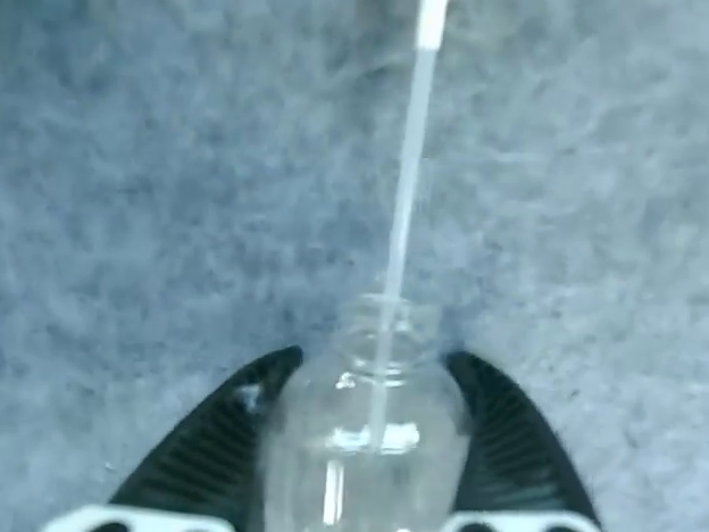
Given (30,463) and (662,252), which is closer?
(662,252)

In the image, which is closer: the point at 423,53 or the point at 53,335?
the point at 423,53

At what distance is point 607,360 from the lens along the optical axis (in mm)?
118

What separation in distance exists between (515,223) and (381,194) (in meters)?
0.029

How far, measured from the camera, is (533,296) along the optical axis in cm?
11.3

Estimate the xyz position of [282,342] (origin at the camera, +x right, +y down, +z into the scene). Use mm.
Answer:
(-17, 18, 118)

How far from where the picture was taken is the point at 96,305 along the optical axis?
11.6 centimetres

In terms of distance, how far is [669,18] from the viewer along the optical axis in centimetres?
9.4

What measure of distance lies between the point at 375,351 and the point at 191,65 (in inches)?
2.71

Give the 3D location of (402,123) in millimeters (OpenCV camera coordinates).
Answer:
(10, -28, 102)

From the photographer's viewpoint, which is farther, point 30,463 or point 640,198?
point 30,463

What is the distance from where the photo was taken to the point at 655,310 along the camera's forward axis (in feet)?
0.372

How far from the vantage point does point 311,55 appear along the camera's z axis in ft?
0.322

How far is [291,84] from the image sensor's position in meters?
0.100

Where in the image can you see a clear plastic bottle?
(367, 473)

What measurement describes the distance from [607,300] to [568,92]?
46 mm

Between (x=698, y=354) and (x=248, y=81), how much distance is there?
0.380ft

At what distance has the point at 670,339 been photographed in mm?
116
